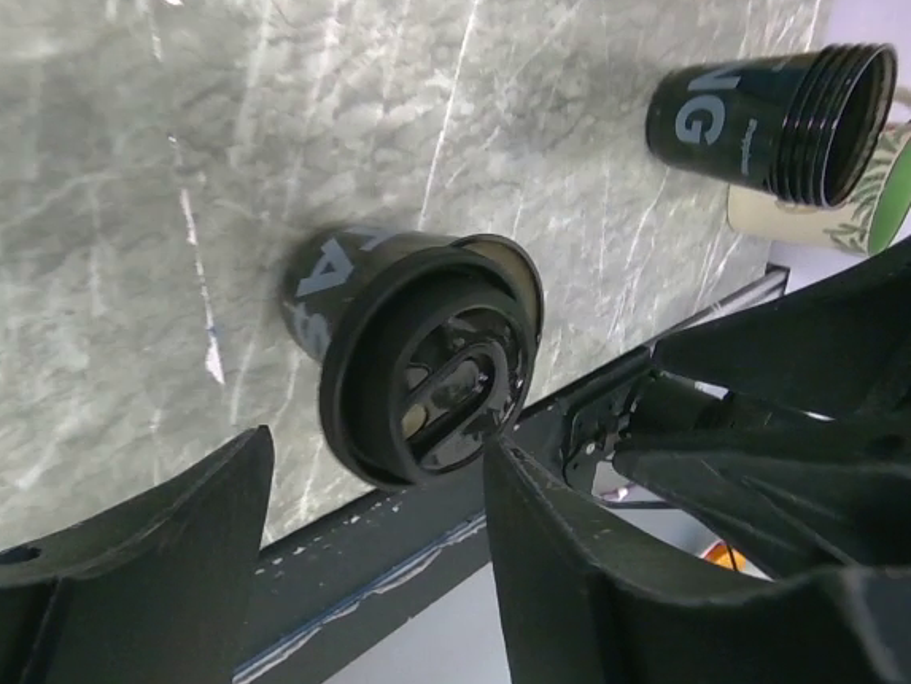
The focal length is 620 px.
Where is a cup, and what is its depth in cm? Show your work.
Location: (786, 128)
Edges: (771, 58), (771, 193)
Size in the image = 193 - 58 = 135 px
Actual size ≈ 7.8 cm
Distance from the camera = focal length * actual size / size in the image = 620 * 7.8 / 135 = 35.8 cm
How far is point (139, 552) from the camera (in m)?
0.077
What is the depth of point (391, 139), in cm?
29.2
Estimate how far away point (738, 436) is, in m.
0.177
